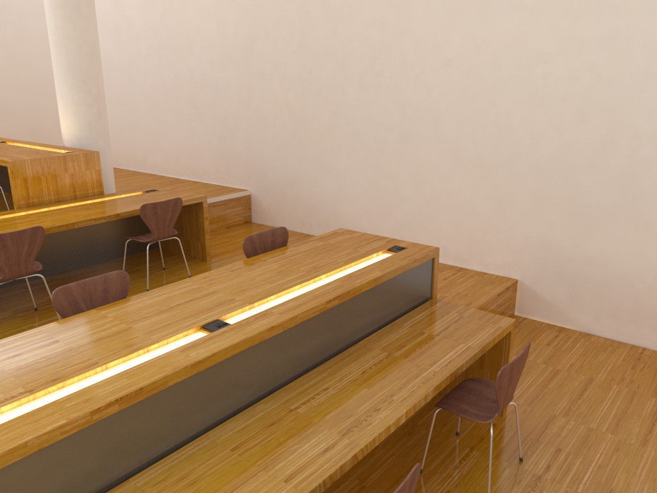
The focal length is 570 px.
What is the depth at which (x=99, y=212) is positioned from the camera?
4415 millimetres

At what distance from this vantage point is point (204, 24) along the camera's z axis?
6.36 m

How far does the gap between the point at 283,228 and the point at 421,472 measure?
64.6 inches

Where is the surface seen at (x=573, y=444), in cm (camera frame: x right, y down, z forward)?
(133, 107, 309)

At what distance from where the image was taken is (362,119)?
5308 mm

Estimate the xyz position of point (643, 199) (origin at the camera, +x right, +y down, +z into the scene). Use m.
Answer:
(2.21, -0.33, 3.98)

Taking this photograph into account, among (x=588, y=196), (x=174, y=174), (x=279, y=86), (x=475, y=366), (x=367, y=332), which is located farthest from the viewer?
(x=174, y=174)

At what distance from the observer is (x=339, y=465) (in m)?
2.00

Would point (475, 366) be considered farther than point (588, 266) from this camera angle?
No

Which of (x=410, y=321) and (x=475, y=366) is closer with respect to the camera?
(x=410, y=321)

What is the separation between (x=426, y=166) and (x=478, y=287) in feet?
3.86

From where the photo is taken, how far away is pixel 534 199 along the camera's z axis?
4465mm

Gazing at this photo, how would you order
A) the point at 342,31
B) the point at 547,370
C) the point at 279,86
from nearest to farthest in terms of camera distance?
the point at 547,370
the point at 342,31
the point at 279,86

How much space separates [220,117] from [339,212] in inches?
76.4

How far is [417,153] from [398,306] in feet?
7.14

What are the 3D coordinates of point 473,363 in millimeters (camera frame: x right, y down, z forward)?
(865, 697, 3388)

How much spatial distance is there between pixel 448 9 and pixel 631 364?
9.86ft

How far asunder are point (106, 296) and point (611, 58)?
3577 mm

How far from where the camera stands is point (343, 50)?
5.27 m

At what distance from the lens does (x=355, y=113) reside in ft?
17.5

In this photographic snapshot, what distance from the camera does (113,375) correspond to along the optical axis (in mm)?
1988

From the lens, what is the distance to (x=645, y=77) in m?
3.81

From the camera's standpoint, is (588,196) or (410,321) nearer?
(410,321)
